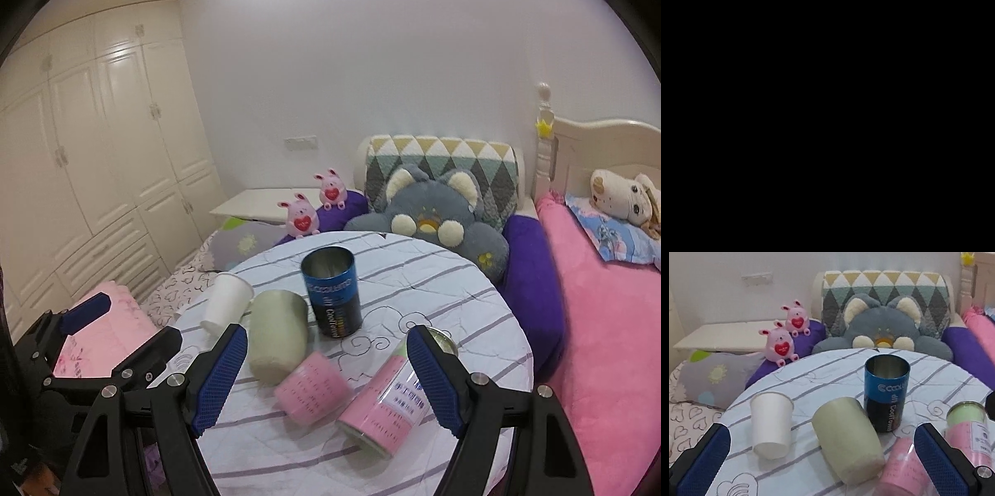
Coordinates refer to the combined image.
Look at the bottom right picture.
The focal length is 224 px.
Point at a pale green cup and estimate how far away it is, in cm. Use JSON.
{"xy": [847, 441], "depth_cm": 26.0}
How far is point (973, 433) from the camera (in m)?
0.225
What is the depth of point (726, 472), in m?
0.286
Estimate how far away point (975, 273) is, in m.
0.963
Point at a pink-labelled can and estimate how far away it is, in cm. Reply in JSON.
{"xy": [967, 430], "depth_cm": 23.3}
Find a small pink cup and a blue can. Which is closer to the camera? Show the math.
Small pink cup: pixel (901, 470), depth ≈ 21.8 cm
Blue can: pixel (886, 398), depth ≈ 29.6 cm
Comparison: 21.8 < 29.6
Closer to the camera: small pink cup
